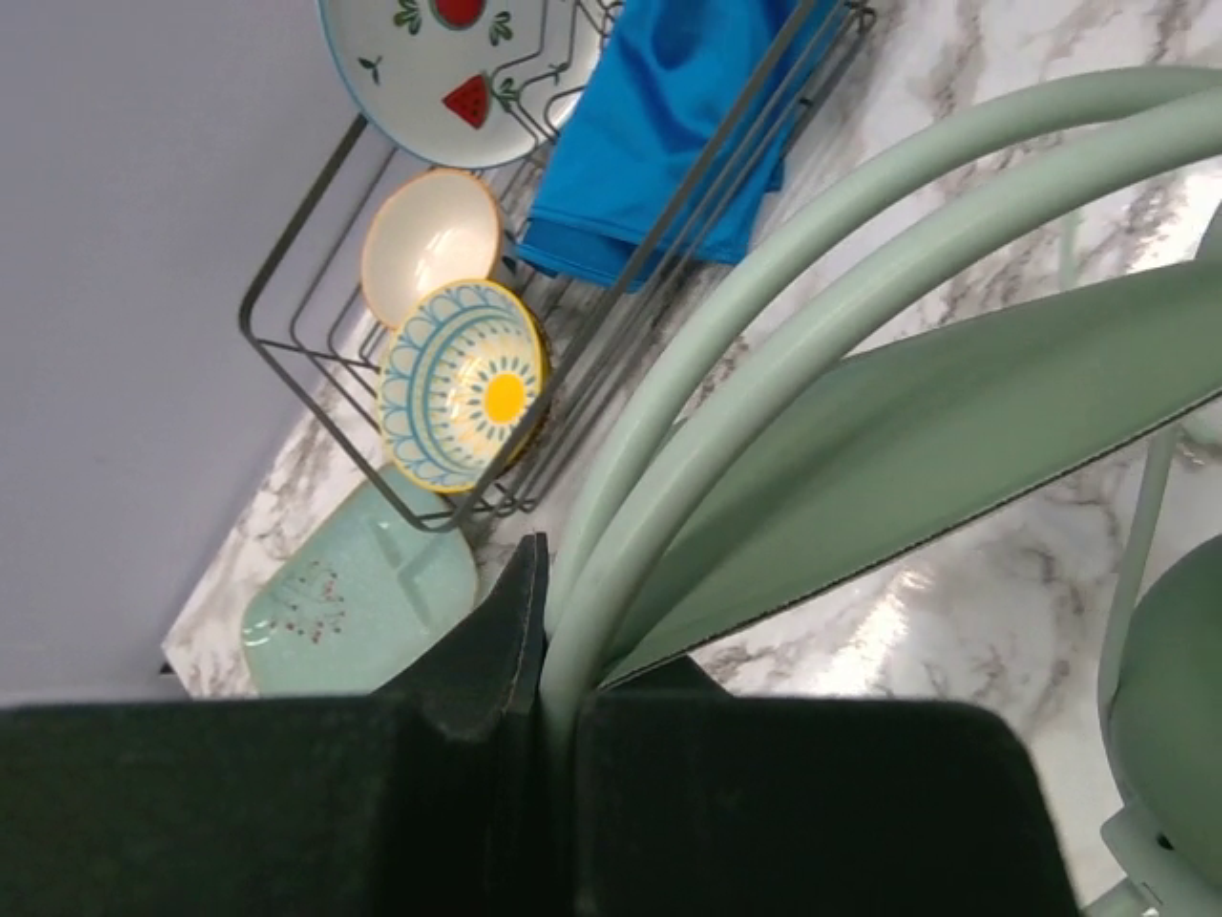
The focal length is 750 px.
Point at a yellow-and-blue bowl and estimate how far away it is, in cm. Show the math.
Location: (464, 371)
Opposite edges: (397, 465), (513, 297)
Span in the image = √((513 − 397)² + (465 − 297)²) = 204 px
Actual span ≈ 12.0 cm
Depth = focal length × actual span / span in the image = 750 × 12.0 / 204 = 44.1 cm
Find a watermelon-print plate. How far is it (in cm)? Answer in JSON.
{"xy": [468, 81], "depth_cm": 48.5}
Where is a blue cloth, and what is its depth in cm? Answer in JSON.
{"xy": [676, 65], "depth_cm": 39.8}
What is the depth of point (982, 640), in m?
0.372
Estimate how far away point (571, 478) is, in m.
0.495
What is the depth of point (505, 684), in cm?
7.3
